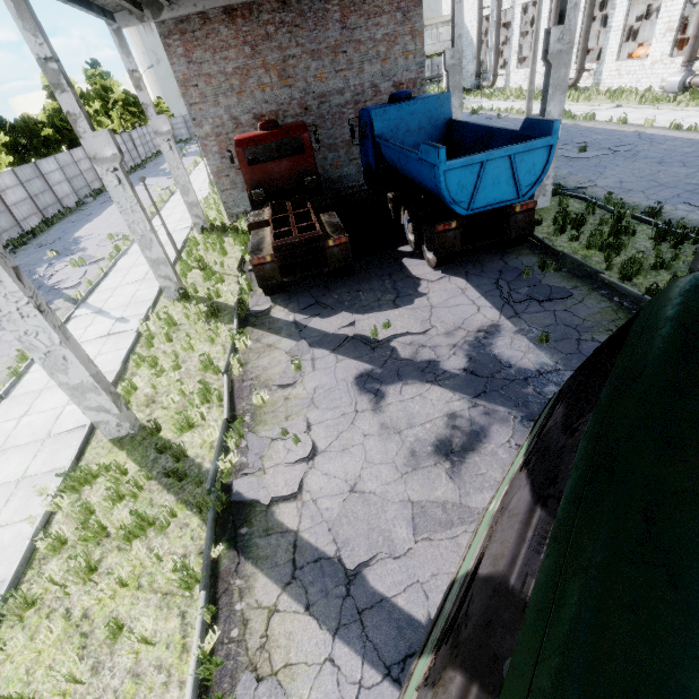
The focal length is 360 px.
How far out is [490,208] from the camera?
8.92 metres

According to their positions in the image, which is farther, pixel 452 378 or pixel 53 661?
pixel 452 378

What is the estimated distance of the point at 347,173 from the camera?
18.1m

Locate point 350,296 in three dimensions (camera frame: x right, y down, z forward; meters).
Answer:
(0.02, -1.45, 10.04)

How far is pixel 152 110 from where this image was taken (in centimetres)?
1458

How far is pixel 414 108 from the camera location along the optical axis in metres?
12.4

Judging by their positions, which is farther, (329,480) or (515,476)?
(329,480)

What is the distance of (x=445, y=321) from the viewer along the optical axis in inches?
332

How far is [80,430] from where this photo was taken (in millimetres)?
7653

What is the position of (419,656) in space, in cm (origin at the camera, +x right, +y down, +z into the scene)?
(41, 179, 211)

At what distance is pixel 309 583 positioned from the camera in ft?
15.0

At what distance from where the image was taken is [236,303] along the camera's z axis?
1075cm

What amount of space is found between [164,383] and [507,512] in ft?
25.6

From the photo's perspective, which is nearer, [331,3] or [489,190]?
[489,190]

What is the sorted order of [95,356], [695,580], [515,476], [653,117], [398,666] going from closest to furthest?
[695,580] < [515,476] < [398,666] < [95,356] < [653,117]

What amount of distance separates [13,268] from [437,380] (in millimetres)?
7100

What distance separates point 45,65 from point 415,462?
11846mm

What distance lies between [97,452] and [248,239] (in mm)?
10631

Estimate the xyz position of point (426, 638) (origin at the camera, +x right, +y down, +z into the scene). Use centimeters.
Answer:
(47, 174, 218)

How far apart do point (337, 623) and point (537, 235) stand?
1088cm

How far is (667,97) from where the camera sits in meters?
22.1

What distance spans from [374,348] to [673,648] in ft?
23.7

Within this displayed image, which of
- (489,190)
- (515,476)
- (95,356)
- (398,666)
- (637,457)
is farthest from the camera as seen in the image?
(95,356)
